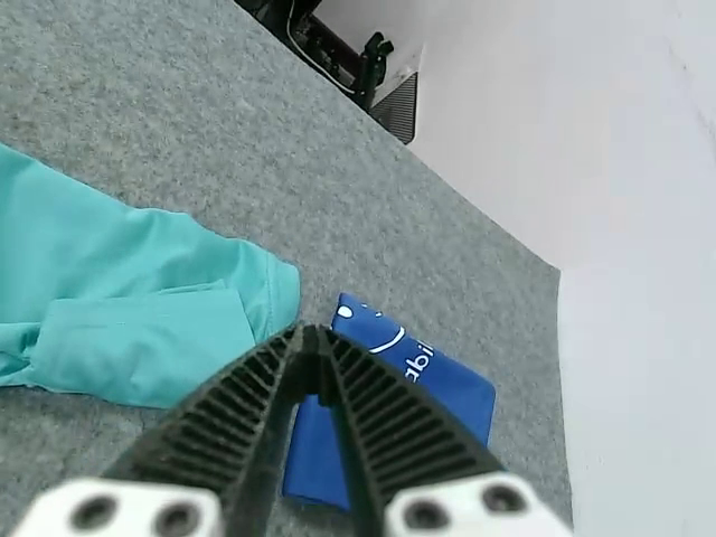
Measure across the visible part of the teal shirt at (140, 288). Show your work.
Actual span ≈ 12.9 cm
Edges: (123, 404), (152, 208)
Apparent span = √((152 − 123)² + (404 − 208)²) = 198 px
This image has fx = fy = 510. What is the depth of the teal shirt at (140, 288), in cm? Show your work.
Depth = focal length × actual span ÷ apparent span = 510 × 12.9 ÷ 198 = 33.2 cm
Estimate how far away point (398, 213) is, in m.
0.537
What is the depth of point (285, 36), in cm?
166.1
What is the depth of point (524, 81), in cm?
106.1
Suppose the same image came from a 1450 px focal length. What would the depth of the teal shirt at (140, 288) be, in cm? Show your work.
Depth = focal length × actual span ÷ apparent span = 1450 × 12.9 ÷ 198 = 94.5 cm
